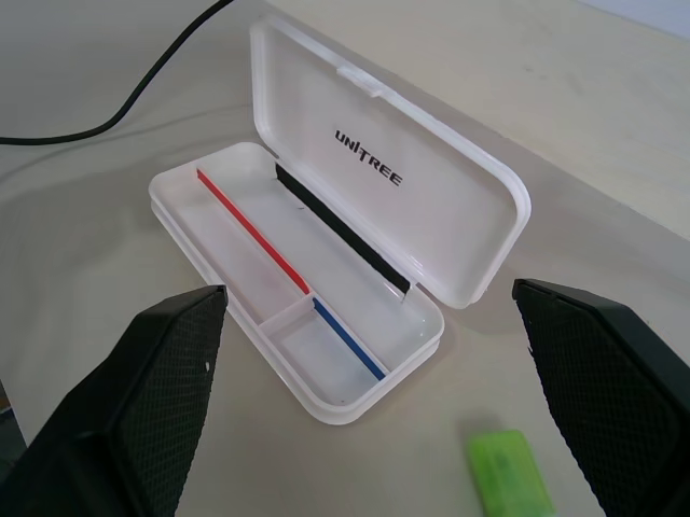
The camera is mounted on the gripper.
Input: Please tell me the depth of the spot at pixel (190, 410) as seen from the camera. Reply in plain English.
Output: The camera is 0.076 m from the spot at pixel (190, 410).
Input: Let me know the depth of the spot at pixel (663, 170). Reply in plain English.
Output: Close to 0.350 m.
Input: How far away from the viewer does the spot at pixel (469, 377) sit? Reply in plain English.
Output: Its depth is about 0.227 m.
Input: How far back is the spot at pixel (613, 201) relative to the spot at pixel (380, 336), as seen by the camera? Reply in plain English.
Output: About 0.085 m further away.
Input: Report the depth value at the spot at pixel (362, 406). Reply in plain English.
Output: The depth is 0.207 m.
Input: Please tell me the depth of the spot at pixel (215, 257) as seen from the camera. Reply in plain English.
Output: The spot at pixel (215, 257) sits about 0.263 m away.
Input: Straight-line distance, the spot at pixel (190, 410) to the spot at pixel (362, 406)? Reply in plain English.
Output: The distance is about 0.144 m.
